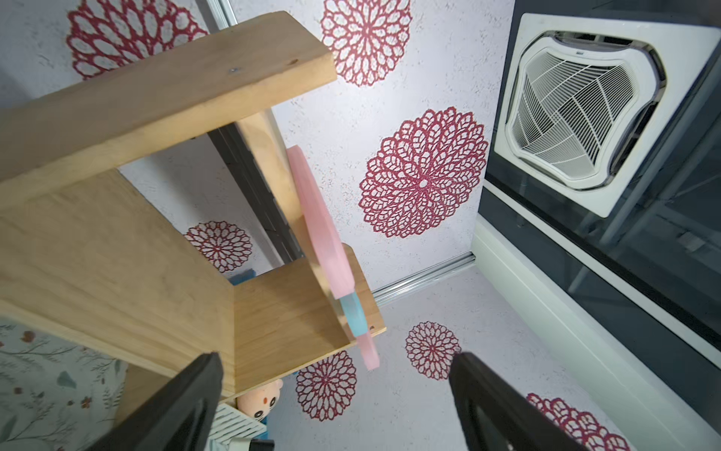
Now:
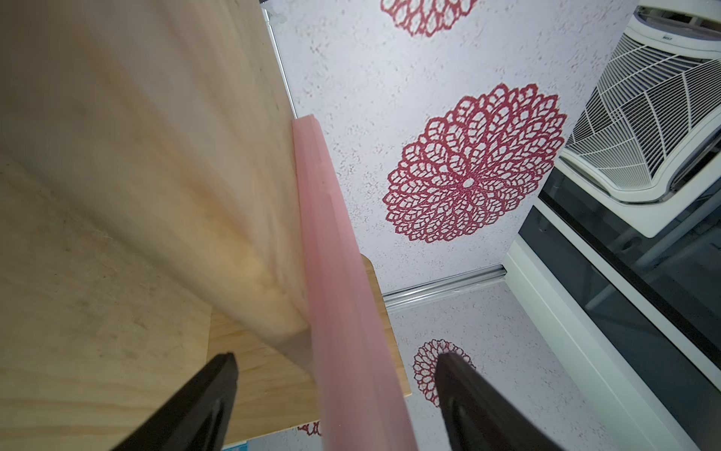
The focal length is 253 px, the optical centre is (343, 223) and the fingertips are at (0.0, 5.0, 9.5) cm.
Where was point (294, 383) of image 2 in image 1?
[303, 336]
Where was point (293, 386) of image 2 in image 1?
[303, 338]
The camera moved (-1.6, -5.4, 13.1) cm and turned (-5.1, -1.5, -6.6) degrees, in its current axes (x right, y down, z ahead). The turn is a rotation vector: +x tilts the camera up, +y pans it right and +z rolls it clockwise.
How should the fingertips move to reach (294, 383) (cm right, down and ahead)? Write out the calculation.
Match in image 1: (303, 336)
Lens distortion: small
Without the rotation = (303, 336) rotated by (5.1, 1.5, 6.6) degrees = (300, 305)
Shift in y = 305 - 383 = -78 px
Pixels from centre = 305 - 223 = 82 px
Depth = (focal length × move down - pixels from centre × move ahead) / shift = (253 × (-5.4) - 82 × 13.1) / (-78) = (-1366.2 - 1074.2) / (-78) = -2440.4 / (-78) = 31.3 cm
Right of the camera ≈ -6.0 cm
Down from the camera ≈ 18.6 cm
Offset = (right, down, depth) - fingertips = (-6.0, 18.6, 31.3) - (0.0, 5.0, 9.5) = (-6.0, 13.6, 21.8) cm
Would the fingertips close on that exact spot? no
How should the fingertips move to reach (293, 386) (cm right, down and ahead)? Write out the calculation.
Match in image 1: (303, 338)
Lens distortion: small
Without the rotation = (303, 338) rotated by (5.1, 1.5, 6.6) degrees = (300, 307)
Shift in y = 307 - 386 = -79 px
Pixels from centre = 307 - 223 = 84 px
Depth = (focal length × move down - pixels from centre × move ahead) / shift = (253 × (-5.4) - 84 × 13.1) / (-79) = (-1366.2 - 1100.4) / (-79) = -2466.6 / (-79) = 31.2 cm
Right of the camera ≈ -6.1 cm
Down from the camera ≈ 18.8 cm
Offset = (right, down, depth) - fingertips = (-6.1, 18.8, 31.2) - (0.0, 5.0, 9.5) = (-6.1, 13.8, 21.7) cm
Would the fingertips close on that exact spot? no
